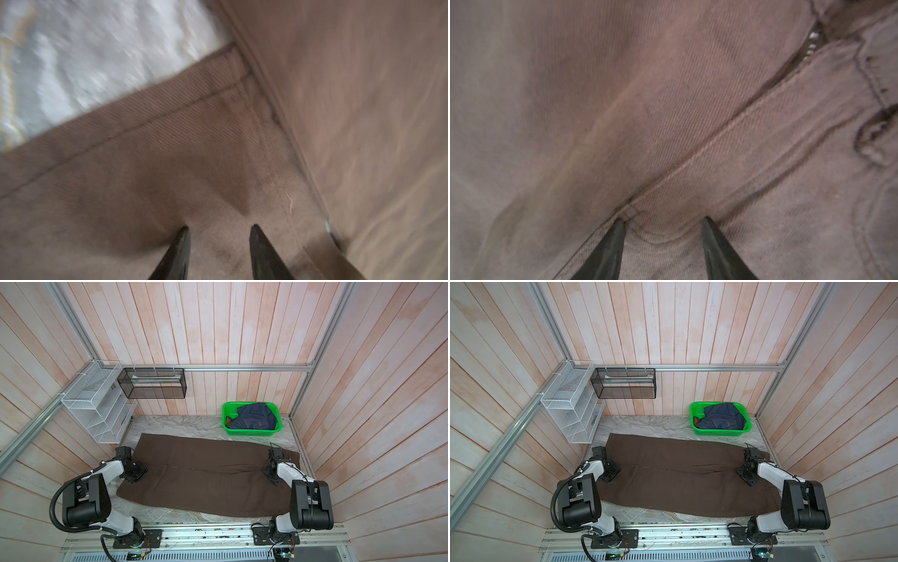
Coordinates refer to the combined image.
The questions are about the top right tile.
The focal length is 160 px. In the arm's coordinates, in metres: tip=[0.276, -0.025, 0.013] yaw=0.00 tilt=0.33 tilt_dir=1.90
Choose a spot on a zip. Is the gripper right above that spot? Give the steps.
Zip: pixel (811, 46)
Where the gripper would land: (661, 226)
Offset right in the picture ≈ 0.071 m
Offset up in the picture ≈ 0.092 m
Picture right, in the arm's axes = (cos(yaw), sin(yaw)) = (cos(0.00), sin(0.00)) = (1.000, 0.000)
Picture up, in the arm's axes = (-sin(yaw), cos(yaw)) = (0.000, 1.000)
Move = offset right × picture right + offset up × picture up = 0.071 × (1.000, 0.000) + 0.092 × (0.000, 1.000) = (0.071, 0.092) m
New position = tip + move = (0.276, -0.025) + (0.071, 0.092) = (0.347, 0.067) m
Length of the move = √(0.071² + 0.092²) = 0.116 m
Lined up (within 0.02 m)? 0.116 ≥ 0.02, so no
